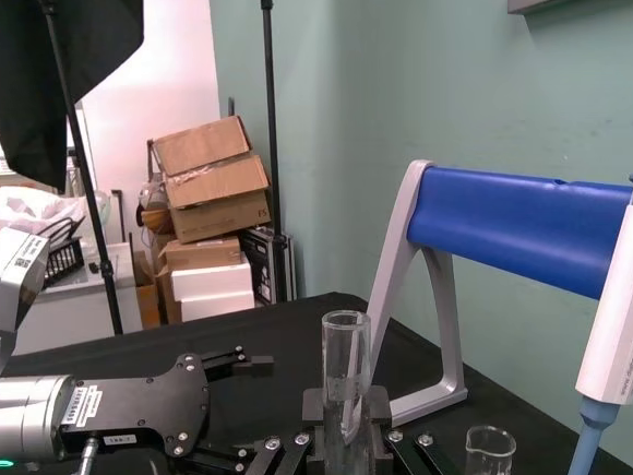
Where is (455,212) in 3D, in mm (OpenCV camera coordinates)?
(115, -21, 356)

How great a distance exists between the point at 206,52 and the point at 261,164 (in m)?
1.067

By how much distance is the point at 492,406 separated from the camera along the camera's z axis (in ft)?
1.569

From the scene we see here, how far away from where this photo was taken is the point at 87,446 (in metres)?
0.286

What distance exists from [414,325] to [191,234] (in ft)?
3.489

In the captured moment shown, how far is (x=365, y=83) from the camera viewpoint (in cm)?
116.5

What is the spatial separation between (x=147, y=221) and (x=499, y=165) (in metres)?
1.730

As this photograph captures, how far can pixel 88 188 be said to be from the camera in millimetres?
1023

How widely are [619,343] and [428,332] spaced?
88.5 cm

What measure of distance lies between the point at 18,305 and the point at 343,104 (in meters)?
1.166

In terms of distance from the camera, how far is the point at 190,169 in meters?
1.725

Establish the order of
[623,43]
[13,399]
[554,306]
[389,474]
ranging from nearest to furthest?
[389,474] < [13,399] < [623,43] < [554,306]

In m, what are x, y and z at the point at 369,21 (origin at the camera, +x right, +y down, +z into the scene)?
(0.135, -0.553, 1.108)

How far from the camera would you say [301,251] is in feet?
5.619

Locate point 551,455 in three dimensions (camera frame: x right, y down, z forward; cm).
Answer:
(22.6, 21.0, 40.2)

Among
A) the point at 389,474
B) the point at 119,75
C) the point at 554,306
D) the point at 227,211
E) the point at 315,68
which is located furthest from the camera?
the point at 119,75

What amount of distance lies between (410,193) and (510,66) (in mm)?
516

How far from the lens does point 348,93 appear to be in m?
1.246

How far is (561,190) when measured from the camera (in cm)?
27.7

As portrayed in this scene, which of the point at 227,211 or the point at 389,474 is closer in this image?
the point at 389,474

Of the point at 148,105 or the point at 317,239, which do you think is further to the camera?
the point at 148,105

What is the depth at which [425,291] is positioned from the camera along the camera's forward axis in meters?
1.059

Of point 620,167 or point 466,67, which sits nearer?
point 620,167
